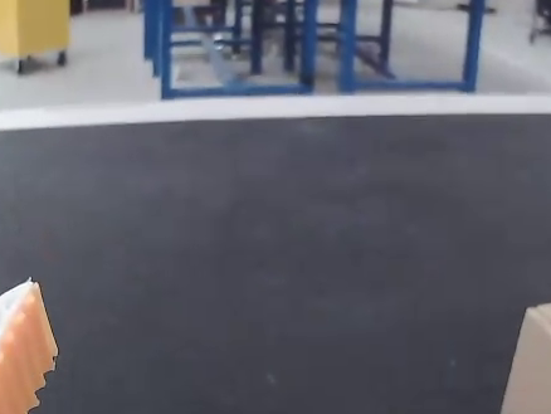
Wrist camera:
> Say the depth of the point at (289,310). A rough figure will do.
53 centimeters.
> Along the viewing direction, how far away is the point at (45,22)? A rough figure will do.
448 centimeters.
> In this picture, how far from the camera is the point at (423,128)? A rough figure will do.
98 centimeters.
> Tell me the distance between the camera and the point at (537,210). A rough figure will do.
72 centimeters.
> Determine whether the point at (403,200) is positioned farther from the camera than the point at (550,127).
No.
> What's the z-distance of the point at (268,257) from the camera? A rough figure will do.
61 centimeters.
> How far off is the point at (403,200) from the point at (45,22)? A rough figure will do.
433 centimeters.
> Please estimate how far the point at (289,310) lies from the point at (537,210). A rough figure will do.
34 centimeters.
